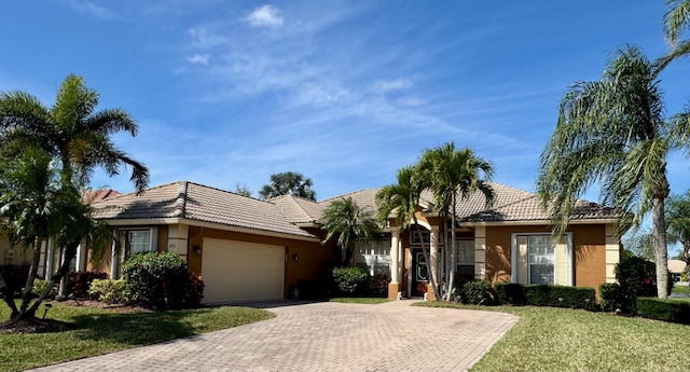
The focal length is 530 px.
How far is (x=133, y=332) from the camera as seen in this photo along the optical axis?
1062cm

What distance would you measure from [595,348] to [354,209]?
44.0 ft

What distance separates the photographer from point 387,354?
9438 mm

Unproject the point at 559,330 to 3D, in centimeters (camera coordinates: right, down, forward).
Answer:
(491, 331, 1207)

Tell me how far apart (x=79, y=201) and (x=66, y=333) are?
2748 mm

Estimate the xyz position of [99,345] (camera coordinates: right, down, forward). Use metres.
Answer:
(-4.38, 2.85, 9.41)

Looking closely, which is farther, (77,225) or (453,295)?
(453,295)

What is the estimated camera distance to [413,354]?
31.0 ft

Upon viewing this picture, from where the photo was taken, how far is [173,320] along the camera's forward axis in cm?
1238

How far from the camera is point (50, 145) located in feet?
55.0

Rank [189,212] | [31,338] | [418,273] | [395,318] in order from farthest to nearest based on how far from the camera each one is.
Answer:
[418,273] > [189,212] > [395,318] > [31,338]

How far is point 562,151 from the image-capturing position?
16734mm

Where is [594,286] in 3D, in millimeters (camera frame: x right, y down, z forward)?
(8442, 3391, 17797)

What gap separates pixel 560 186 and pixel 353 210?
8.49m

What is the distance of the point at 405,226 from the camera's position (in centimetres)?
2002

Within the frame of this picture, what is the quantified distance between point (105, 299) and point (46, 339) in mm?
6600

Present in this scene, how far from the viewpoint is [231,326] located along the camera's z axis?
12.5m

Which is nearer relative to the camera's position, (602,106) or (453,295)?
(602,106)

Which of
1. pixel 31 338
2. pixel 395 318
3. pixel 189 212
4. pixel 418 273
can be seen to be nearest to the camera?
pixel 31 338

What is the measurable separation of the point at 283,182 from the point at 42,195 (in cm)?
3408

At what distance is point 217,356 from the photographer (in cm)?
906

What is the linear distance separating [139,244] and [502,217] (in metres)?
12.9

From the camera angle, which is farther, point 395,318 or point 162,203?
point 162,203
